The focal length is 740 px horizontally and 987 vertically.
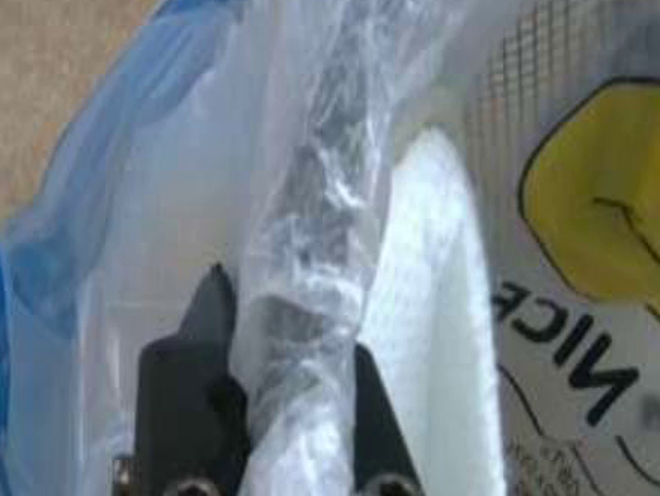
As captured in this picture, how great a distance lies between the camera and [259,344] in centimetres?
11.2

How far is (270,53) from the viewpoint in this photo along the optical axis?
0.459 feet

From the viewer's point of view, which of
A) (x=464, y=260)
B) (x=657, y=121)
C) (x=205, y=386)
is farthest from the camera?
(x=657, y=121)

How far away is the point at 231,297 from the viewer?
13.1 centimetres

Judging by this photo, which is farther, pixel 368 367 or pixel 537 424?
pixel 537 424

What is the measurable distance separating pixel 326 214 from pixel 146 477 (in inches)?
1.63

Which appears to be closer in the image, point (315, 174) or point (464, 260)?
point (315, 174)

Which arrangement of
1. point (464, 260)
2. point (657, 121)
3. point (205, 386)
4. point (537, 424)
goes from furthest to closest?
point (537, 424), point (657, 121), point (464, 260), point (205, 386)

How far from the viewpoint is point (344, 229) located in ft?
0.385

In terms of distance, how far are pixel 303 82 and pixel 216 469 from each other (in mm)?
50

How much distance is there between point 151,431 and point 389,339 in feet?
0.204

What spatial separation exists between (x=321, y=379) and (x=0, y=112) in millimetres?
442

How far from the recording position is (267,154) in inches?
4.81

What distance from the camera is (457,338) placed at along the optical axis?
0.164 m

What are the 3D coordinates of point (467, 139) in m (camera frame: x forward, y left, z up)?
(0.200, -0.034, 0.020)

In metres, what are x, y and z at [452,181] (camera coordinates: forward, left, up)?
(0.179, -0.027, 0.011)

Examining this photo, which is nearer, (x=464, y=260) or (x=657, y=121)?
(x=464, y=260)

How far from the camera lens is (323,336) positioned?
0.364 feet

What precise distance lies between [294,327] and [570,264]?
14.2 centimetres

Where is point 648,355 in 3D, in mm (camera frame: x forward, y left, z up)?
(246, -96, -26)

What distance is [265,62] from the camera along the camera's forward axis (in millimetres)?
142

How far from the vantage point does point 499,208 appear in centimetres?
21.6

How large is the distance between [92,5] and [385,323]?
1.510ft
